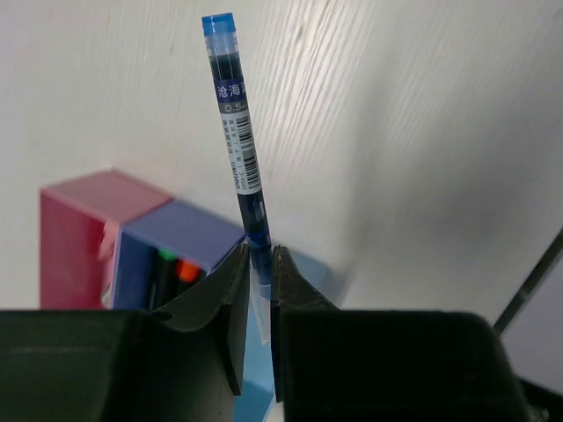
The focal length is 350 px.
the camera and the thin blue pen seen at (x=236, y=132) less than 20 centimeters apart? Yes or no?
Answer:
Yes
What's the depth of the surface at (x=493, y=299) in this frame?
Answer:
25.4 centimeters
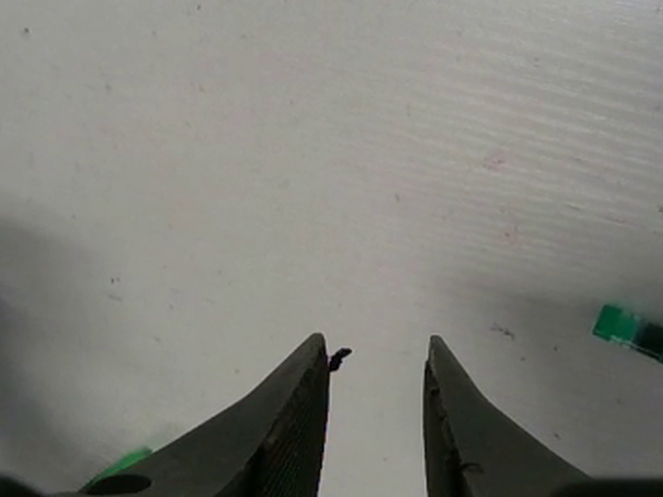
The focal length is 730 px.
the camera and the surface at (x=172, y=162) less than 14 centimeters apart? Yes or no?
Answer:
No
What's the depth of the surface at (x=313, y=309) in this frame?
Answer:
25.0 centimeters
